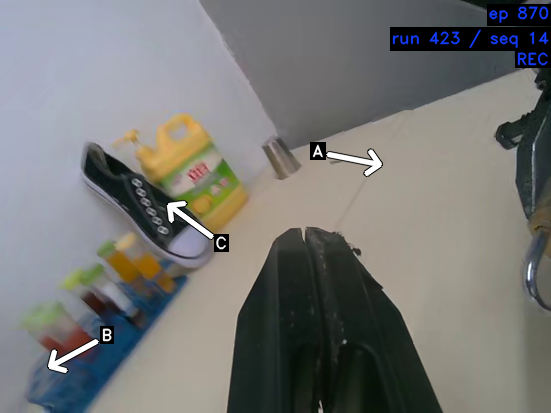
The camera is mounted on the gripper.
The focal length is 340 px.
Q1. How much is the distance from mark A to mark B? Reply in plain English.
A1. Roughly 60.4 centimeters in a straight line.

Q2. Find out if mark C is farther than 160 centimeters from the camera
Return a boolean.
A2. false

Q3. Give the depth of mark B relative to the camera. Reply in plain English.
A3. I'd say 53.8 centimeters.

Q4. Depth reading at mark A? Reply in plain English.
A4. Somewhere near 52.4 centimeters.

